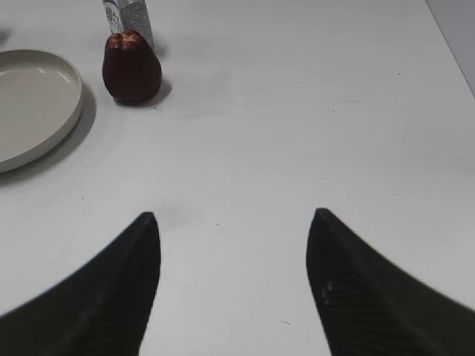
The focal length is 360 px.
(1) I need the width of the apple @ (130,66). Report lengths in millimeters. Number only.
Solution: 64
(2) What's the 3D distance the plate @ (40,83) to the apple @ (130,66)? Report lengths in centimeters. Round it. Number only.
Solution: 14
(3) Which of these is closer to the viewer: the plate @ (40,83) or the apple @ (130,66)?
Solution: apple
